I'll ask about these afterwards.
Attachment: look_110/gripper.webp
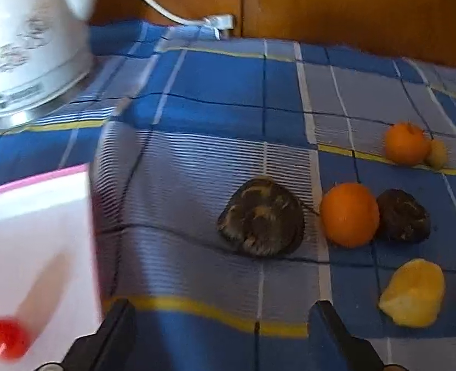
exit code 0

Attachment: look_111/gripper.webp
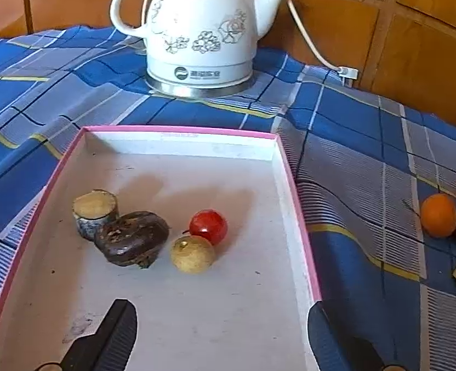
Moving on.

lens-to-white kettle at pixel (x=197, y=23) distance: 36.7 cm
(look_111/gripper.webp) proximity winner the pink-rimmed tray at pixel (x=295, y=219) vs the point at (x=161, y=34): The pink-rimmed tray at pixel (x=295, y=219)
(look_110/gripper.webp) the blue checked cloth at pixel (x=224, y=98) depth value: 31.7 cm
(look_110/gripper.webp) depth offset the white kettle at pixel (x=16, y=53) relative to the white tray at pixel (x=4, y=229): 4.3 cm
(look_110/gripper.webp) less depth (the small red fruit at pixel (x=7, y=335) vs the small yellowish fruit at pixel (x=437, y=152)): The small red fruit
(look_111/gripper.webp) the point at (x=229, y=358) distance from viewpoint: 17.9 cm
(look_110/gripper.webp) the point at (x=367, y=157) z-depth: 27.7 cm
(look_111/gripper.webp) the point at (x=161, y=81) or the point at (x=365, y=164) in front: The point at (x=365, y=164)
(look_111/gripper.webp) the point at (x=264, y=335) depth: 19.1 cm
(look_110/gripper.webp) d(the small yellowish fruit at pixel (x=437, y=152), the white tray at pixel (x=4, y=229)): 36.8 cm
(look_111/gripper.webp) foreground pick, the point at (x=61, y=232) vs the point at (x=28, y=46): The point at (x=61, y=232)
